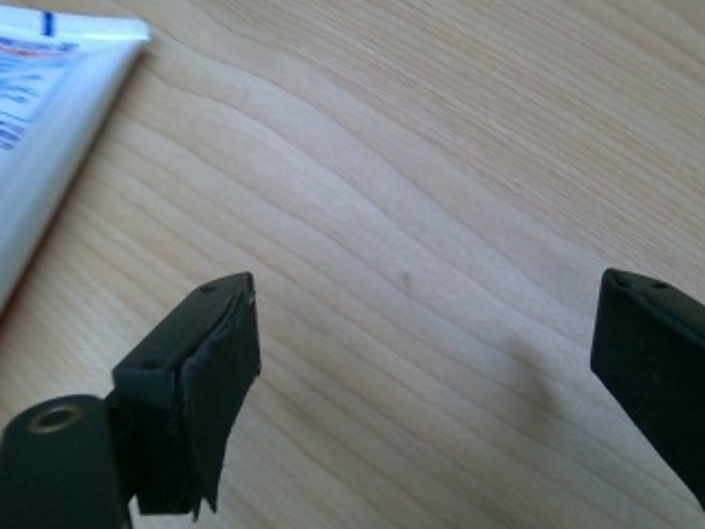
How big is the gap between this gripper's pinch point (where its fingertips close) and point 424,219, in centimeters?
2.8

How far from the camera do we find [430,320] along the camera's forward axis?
0.12 m

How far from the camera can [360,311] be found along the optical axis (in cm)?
12.3

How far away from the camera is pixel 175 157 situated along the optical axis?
0.14 meters

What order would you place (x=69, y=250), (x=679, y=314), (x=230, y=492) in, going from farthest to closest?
(x=69, y=250), (x=230, y=492), (x=679, y=314)

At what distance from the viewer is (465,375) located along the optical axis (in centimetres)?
11.7

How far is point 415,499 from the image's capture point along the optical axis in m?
0.11

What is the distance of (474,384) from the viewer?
0.12m

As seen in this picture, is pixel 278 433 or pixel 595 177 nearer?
pixel 278 433

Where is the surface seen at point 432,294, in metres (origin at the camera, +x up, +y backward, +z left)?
(-0.008, -0.124, -0.021)

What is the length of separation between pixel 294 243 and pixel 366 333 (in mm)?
31

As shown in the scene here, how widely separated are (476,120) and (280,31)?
69 mm

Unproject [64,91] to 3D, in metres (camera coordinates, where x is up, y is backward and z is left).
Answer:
(0.046, -0.131, 0.076)

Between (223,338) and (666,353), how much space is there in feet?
0.22

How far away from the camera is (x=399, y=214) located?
132 mm

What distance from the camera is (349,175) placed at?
0.14 m

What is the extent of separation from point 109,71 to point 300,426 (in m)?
0.11

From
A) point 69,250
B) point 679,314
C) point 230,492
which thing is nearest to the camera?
point 679,314

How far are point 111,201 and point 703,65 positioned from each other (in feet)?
0.61

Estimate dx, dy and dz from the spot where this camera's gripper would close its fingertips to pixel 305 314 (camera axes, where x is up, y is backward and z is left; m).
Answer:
(-0.006, -0.012, 0.028)

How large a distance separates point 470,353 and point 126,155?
0.11 metres

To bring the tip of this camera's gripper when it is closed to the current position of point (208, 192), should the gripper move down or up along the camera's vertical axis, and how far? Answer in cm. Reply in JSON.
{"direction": "up", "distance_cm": 2.6}

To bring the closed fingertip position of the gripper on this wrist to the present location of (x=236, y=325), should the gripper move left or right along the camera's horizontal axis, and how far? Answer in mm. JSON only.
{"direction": "left", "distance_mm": 36}

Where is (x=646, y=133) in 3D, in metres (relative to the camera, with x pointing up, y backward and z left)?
(0.040, -0.139, -0.089)

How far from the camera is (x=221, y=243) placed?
0.429ft

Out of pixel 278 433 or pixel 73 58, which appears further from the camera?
pixel 73 58

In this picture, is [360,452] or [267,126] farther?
[267,126]
